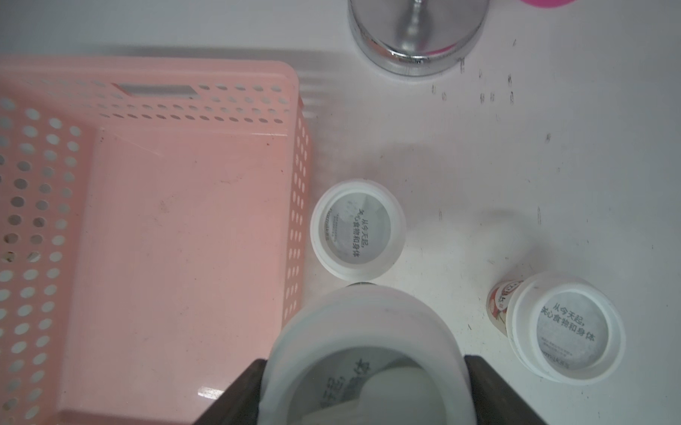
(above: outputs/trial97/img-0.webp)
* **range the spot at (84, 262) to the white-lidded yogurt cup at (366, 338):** 33.5 centimeters
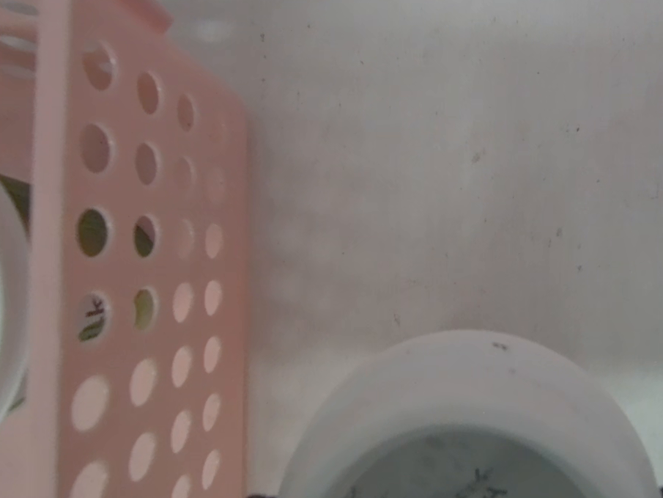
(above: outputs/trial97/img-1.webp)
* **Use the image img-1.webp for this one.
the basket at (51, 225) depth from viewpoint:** 8.4 centimeters
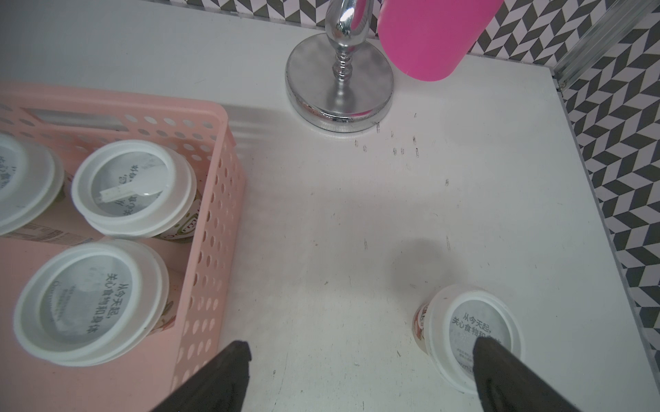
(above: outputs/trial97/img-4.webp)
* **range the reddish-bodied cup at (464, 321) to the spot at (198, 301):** 19.6 centimeters
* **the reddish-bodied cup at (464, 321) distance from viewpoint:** 18.1 centimeters
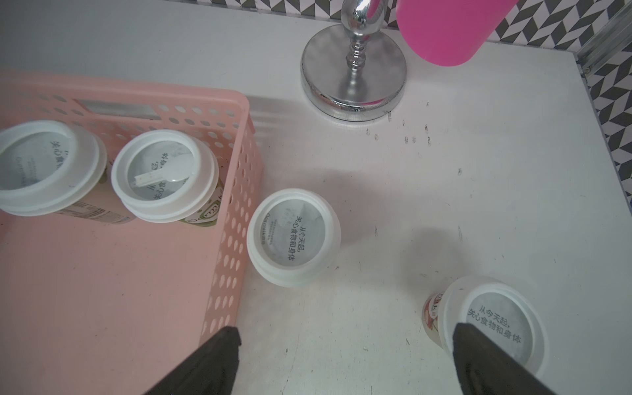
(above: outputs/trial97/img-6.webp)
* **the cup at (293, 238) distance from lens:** 16.9 centimeters
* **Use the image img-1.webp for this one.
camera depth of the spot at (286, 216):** 16.7 centimeters
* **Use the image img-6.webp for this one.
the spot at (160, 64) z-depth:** 30.9 centimeters
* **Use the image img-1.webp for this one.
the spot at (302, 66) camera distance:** 16.6 centimeters
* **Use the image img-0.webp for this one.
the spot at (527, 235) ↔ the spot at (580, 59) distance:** 19.0 centimeters
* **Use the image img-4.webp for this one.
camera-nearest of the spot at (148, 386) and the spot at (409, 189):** the spot at (148, 386)
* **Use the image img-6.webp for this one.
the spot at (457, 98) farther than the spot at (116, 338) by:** 12.8 centimeters
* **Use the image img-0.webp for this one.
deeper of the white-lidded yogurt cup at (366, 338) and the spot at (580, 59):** the spot at (580, 59)
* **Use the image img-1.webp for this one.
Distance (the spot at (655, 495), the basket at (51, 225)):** 10.0 centimeters
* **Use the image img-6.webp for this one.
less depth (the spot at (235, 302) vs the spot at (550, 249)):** the spot at (235, 302)
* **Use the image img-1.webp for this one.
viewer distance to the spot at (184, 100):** 12.2 centimeters
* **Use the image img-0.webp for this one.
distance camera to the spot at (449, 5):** 26.1 centimeters
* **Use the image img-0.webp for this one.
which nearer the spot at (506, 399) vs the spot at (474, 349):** the spot at (506, 399)
